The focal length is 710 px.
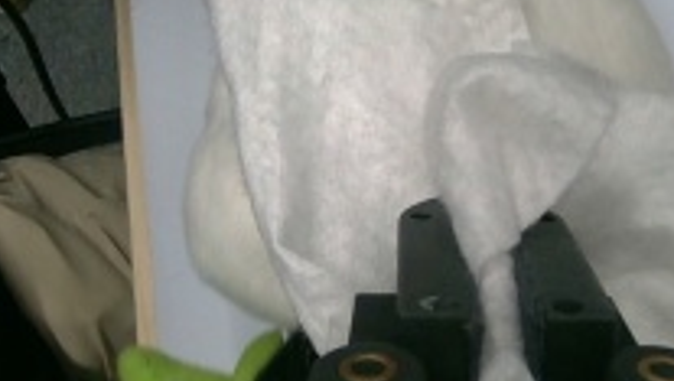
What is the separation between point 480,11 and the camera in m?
0.136

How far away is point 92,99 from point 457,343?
1.121 m

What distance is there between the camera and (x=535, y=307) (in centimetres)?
8.1

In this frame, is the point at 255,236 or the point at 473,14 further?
the point at 255,236

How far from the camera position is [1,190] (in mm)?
413

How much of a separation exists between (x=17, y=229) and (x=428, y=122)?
0.317 meters

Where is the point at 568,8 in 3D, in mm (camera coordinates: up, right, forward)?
(40, 51, 152)

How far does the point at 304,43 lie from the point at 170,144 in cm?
16.3

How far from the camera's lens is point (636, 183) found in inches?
4.80

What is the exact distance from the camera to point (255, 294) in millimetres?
165

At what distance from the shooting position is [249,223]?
15.8 centimetres

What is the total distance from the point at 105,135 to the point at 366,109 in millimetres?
413

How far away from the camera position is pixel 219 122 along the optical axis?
16.9 centimetres

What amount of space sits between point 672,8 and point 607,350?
24.6 centimetres

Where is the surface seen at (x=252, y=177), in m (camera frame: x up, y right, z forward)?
(0.002, -0.015, 0.133)

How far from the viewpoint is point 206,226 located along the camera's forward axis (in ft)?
0.551

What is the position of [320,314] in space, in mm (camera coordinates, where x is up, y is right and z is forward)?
(-20, -2, 115)

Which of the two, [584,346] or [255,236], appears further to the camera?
[255,236]

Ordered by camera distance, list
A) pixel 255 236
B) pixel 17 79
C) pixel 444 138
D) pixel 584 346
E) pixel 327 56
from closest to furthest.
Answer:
pixel 584 346, pixel 444 138, pixel 327 56, pixel 255 236, pixel 17 79

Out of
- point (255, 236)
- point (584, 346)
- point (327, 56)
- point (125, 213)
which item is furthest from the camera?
point (125, 213)

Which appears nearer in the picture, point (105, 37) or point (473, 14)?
point (473, 14)

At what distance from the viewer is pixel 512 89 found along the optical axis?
11.2cm

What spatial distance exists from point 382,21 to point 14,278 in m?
0.302
